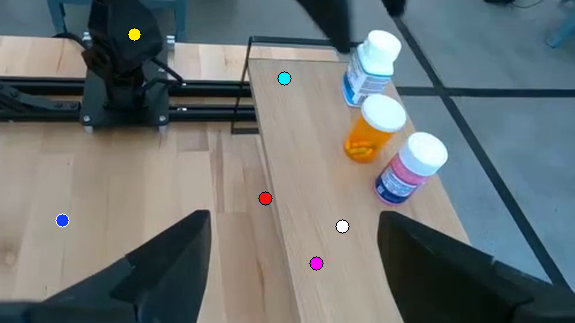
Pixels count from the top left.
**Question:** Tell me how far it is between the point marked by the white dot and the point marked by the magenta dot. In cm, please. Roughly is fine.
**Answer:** About 5 cm.

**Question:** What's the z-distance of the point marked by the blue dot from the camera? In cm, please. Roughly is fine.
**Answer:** About 44 cm.

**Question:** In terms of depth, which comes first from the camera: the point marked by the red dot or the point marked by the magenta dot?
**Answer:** The point marked by the magenta dot.

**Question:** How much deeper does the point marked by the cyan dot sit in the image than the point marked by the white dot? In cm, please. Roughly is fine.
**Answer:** About 11 cm.

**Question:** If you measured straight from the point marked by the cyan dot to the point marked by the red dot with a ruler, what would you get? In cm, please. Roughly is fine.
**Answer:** About 17 cm.

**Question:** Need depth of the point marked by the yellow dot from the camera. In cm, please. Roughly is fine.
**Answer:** About 45 cm.

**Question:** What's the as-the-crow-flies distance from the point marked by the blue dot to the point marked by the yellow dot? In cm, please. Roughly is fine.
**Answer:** About 25 cm.

